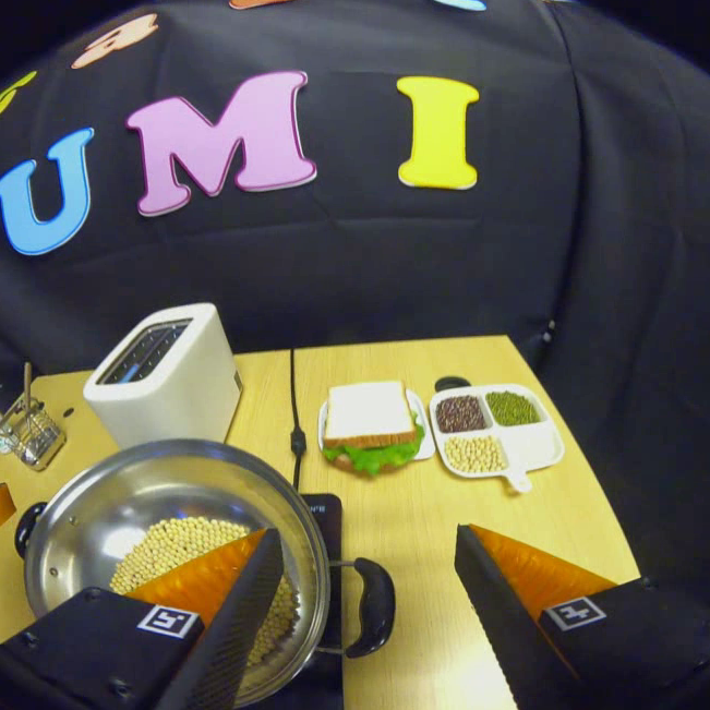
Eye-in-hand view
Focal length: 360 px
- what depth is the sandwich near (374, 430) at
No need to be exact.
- About 15 in from the camera.
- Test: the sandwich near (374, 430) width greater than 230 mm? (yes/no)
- No
